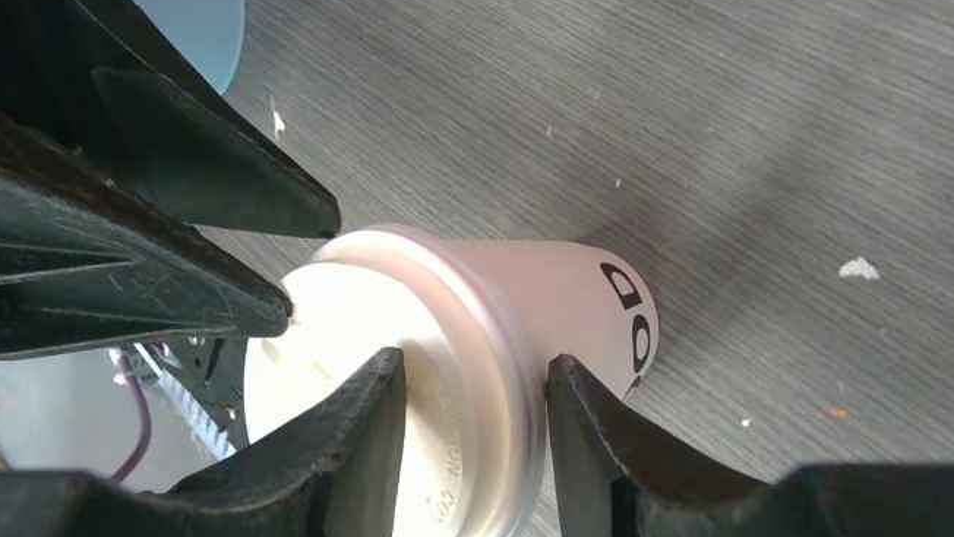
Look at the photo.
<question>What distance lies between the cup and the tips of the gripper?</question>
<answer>Around 1.9 cm.</answer>
